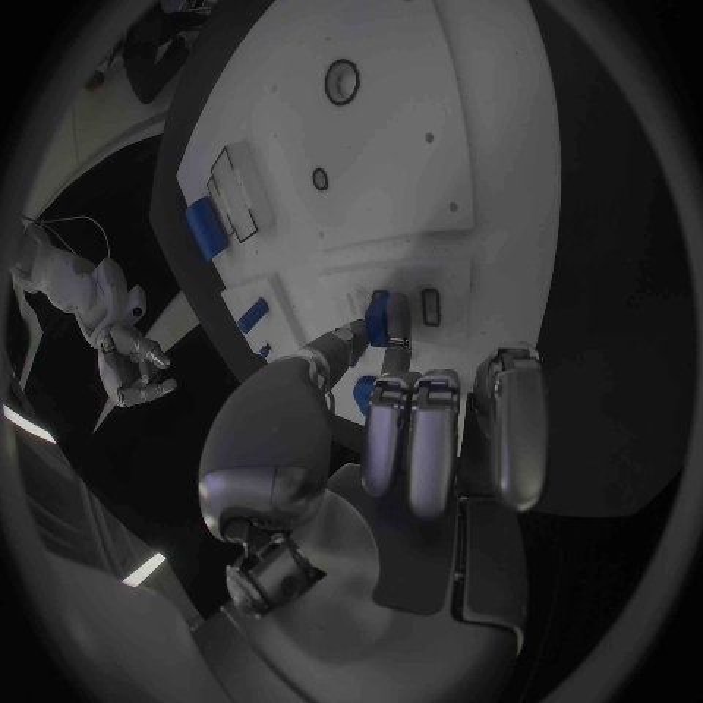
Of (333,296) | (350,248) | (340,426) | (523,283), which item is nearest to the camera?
(523,283)

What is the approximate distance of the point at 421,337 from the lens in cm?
14.4

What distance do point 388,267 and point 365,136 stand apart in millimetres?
65

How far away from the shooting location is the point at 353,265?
0.144 m

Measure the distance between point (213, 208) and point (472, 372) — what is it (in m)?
0.303

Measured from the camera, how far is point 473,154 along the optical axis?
0.069m

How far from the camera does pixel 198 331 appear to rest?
119.7 cm

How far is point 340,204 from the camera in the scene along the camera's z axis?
113 millimetres

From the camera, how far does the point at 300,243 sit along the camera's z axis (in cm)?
15.9

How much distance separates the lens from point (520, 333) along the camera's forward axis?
4.15 inches

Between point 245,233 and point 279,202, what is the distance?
4.2cm

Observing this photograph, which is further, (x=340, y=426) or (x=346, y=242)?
(x=340, y=426)

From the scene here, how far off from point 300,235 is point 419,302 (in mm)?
105

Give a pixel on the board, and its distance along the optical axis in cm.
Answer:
(484, 163), 6.9 cm

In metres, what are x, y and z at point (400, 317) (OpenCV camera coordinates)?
(0.027, -0.017, 0.118)

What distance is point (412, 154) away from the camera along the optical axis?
79 mm

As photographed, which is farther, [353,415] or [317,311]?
[353,415]

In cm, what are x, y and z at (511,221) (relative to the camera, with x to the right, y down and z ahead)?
(8.2, -5.5, 7.7)
